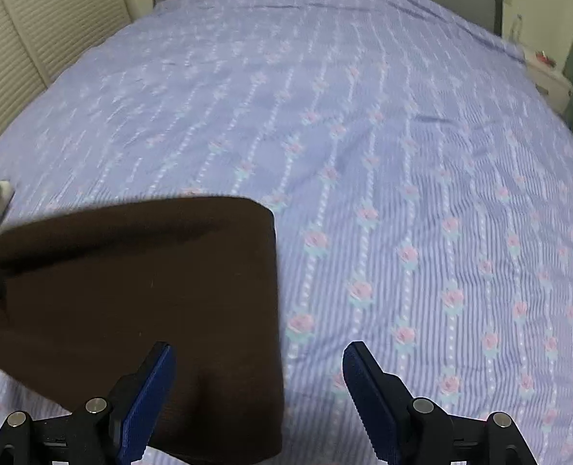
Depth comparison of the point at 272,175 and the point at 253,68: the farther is the point at 253,68.
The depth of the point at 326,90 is 457 mm.
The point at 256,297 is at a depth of 255 mm.
